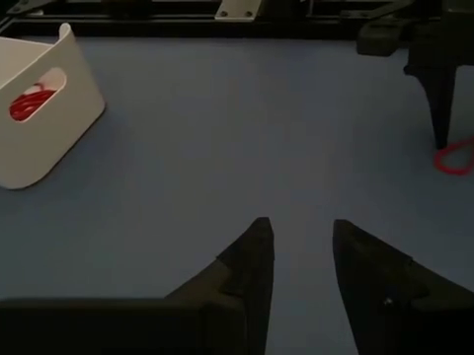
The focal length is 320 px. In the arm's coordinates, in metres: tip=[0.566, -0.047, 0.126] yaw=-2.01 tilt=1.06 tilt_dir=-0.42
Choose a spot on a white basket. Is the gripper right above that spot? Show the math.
White basket: pixel (12, 151)
Going straight down, the gripper lands at: (303, 330)
Error right in the image ≈ -0.217 m
Error up in the image ≈ 0.119 m
Image right, in the arm's axes = (cos(yaw), sin(yaw)) = (cos(-2.01), sin(-2.01)) = (-0.425, -0.905)
Image up, in the arm's axes = (-sin(yaw), cos(yaw)) = (0.905, -0.425)
Move = error right · image right + error up · image up = -0.217 · (-0.425, -0.905) + 0.119 · (0.905, -0.425) = (0.200, 0.146) m
Target = tip + move = (0.566, -0.047) + (0.200, 0.146) = (0.766, 0.099) m
Length of the move = √(0.200² + 0.146²) = 0.248 m
Lined up (within 0.02 m)? 0.248 ≥ 0.02, so no
